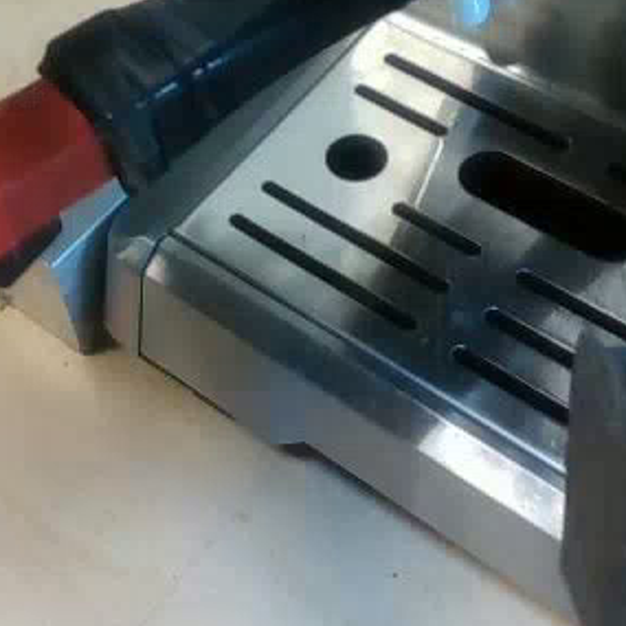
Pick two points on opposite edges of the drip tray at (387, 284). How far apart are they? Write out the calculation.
Real size: about 13.0 cm
Edge pixels: (400, 503), (622, 126)
Size in the image = sqrt((622 - 400)^2 + (503 - 126)^2) = 438 px
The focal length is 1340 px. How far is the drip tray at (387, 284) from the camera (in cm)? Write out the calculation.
Distance from the camera = focal length * real size / size in the image = 1340 * 13.0 / 438 = 39.8 cm
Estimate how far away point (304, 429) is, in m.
0.386
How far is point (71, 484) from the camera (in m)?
0.417
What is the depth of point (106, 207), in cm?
41.5
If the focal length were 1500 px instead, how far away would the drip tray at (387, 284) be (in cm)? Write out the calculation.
Distance from the camera = focal length * real size / size in the image = 1500 * 13.0 / 438 = 44.5 cm
